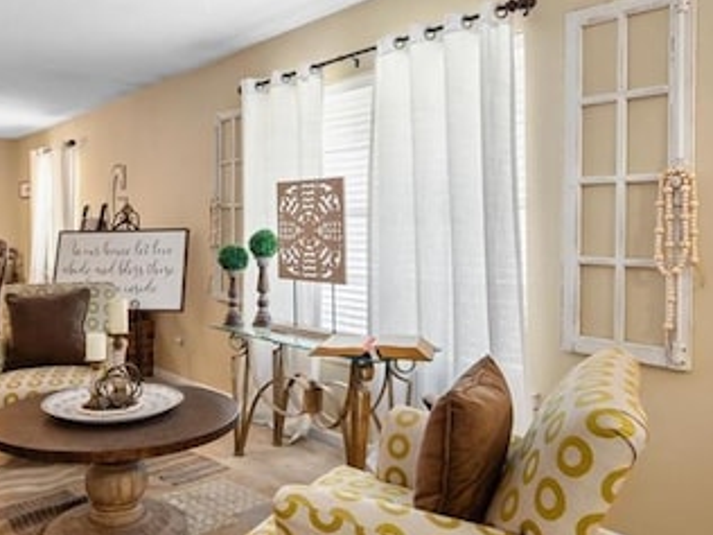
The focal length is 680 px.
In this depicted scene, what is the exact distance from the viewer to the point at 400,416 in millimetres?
2210

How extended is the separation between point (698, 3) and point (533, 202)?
898 millimetres

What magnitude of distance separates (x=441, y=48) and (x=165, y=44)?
6.72 feet

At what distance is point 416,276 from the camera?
126 inches

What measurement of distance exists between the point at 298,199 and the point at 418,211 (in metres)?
0.92

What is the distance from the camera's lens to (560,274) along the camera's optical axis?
9.16 ft

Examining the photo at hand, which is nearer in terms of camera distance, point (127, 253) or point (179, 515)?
point (179, 515)

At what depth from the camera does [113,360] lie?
2.95m

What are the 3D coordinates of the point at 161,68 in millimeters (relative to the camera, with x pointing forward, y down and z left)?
(4836, -1489, 1470)

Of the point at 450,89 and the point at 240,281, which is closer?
the point at 450,89

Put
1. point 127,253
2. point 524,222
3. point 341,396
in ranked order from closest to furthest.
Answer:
1. point 524,222
2. point 341,396
3. point 127,253

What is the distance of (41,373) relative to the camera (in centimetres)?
336

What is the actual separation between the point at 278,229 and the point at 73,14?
5.56ft

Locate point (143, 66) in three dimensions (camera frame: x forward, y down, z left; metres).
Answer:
(4.75, -1.48, 1.58)

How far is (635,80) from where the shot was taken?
254cm

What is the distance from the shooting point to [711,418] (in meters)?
2.47

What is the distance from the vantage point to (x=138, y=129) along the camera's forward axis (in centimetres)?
553

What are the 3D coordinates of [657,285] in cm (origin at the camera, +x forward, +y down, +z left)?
(254, 5, -103)

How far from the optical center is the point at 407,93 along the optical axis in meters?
3.22

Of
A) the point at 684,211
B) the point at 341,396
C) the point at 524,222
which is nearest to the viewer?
the point at 684,211

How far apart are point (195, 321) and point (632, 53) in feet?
11.2

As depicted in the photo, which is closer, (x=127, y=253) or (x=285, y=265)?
(x=285, y=265)

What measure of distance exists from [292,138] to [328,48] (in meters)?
0.55
